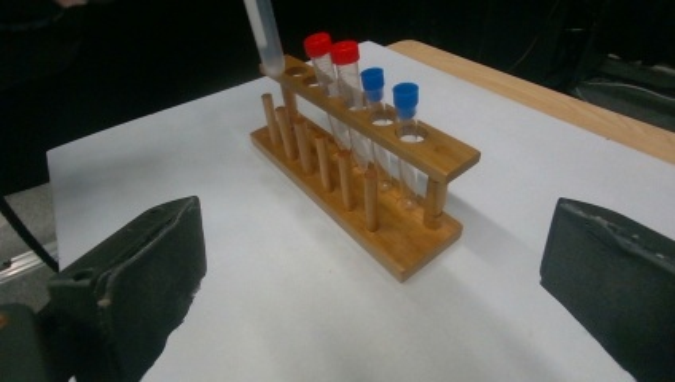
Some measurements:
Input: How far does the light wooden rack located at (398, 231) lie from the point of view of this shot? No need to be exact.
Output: 27 centimeters
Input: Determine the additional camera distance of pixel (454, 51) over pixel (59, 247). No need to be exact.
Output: 121 centimeters
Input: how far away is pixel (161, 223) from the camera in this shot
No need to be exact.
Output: 7 centimeters
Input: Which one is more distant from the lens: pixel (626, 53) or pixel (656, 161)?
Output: pixel (626, 53)
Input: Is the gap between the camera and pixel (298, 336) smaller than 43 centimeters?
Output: yep
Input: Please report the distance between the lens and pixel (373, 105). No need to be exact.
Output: 25 centimeters
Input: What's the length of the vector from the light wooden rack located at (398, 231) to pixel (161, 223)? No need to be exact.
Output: 22 centimeters
